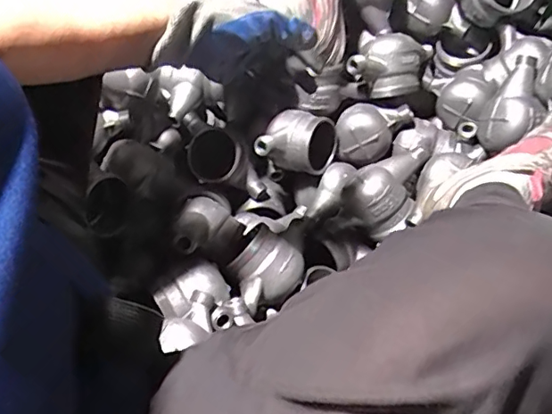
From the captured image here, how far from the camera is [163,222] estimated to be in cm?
67.2

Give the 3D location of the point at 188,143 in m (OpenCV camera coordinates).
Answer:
(-0.127, -0.093, 0.773)

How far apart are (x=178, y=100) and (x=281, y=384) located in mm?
597

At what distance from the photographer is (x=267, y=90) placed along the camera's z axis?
56.1 centimetres

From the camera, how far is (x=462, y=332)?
0.23m

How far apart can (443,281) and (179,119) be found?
1.929 feet

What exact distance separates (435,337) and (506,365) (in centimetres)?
3.1

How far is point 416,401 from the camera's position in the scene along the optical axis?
0.23m

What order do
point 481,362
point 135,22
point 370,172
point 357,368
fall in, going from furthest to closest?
point 370,172 → point 135,22 → point 357,368 → point 481,362

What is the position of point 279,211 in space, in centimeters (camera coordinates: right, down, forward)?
(0.5, 0.6, 78.5)

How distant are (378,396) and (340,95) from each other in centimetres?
59.2

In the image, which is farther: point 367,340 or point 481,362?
point 367,340

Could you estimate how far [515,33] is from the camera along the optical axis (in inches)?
27.83

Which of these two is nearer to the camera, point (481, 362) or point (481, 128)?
point (481, 362)

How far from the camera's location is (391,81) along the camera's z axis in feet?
2.38

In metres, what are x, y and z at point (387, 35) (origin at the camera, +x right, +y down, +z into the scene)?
(0.150, -0.232, 0.723)

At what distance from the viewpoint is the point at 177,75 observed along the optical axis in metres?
0.79

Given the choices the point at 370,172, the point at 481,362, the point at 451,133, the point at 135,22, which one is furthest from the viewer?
the point at 451,133

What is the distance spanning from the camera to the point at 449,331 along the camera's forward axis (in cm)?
23.8

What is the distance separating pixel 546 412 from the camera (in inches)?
9.08

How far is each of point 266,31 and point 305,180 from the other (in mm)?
311

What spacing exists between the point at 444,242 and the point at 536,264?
0.05 metres

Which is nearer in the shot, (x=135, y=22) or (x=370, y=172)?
(x=135, y=22)
